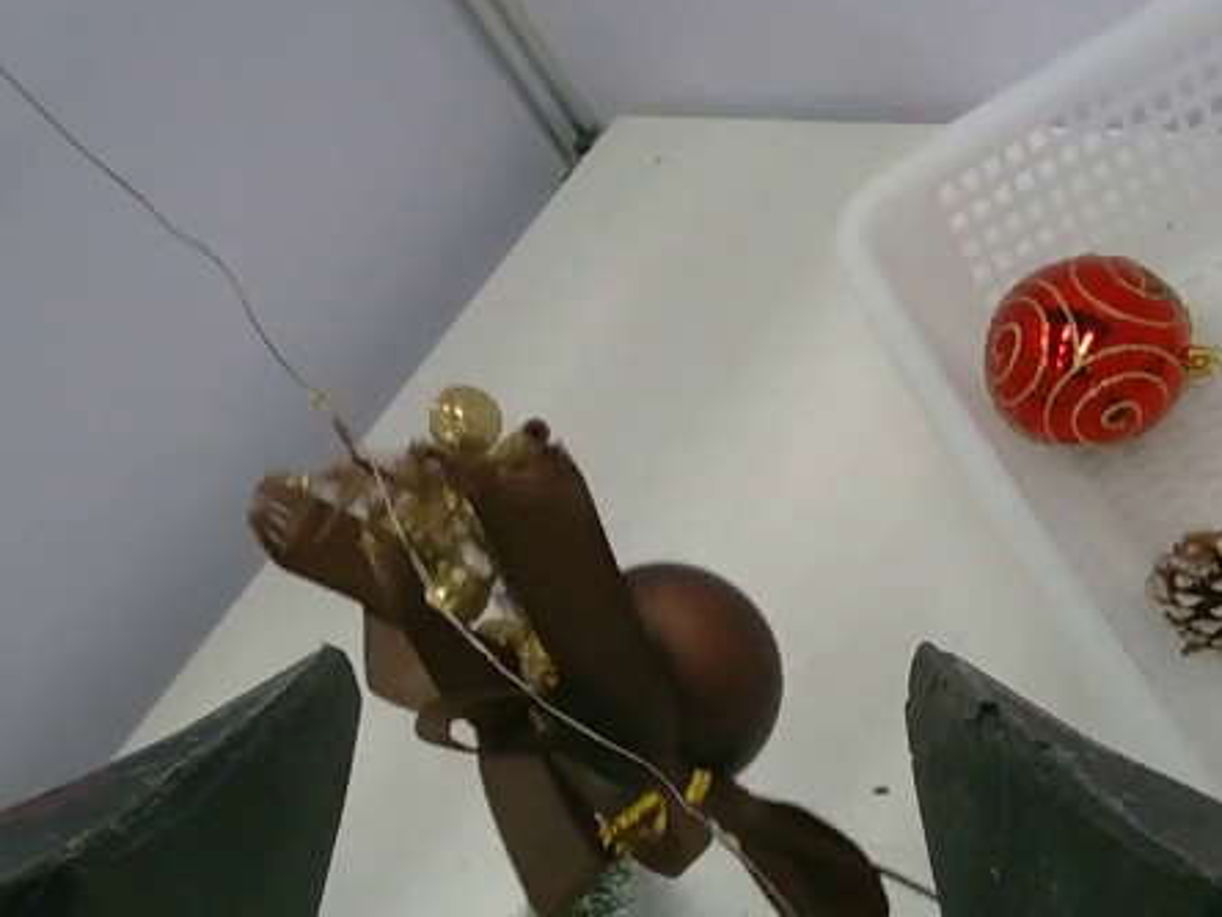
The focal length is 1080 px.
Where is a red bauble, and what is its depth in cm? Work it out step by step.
Position in the image: (1091, 356)
Opposite edges: (1011, 425), (1162, 281)
Size in pixels = sqrt((1162 - 1011)^2 + (425 - 281)^2) = 209 px
Actual size ≈ 7.6 cm
Depth = focal length * actual size / size in pixels = 1080 * 7.6 / 209 = 39.3 cm
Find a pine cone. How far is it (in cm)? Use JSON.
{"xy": [1220, 587], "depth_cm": 35.4}
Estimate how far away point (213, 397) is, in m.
0.722
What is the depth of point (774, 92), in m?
0.699
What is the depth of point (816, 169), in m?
0.657
